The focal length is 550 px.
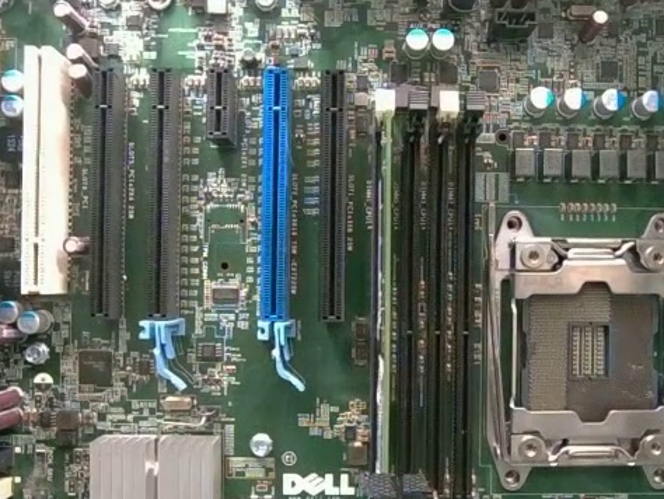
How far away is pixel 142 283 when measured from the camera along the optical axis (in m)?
0.211

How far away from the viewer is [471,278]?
0.202 m

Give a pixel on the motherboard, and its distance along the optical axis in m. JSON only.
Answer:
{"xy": [202, 404], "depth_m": 0.206}

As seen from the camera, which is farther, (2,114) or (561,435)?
(2,114)

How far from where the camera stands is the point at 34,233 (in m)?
0.200

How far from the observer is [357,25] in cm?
21.4

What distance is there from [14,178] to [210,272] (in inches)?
3.20

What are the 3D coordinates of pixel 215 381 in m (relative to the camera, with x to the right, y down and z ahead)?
(-0.043, 0.050, 0.206)

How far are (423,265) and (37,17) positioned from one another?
17.3 cm

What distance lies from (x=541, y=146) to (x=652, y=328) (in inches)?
3.18

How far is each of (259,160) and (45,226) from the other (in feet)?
0.259

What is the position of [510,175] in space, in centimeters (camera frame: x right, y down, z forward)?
(6.8, -2.8, 20.7)

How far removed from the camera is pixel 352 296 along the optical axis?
20.7 centimetres

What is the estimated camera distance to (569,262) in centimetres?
19.6

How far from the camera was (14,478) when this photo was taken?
20.7cm

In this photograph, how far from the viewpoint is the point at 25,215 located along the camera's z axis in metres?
0.199
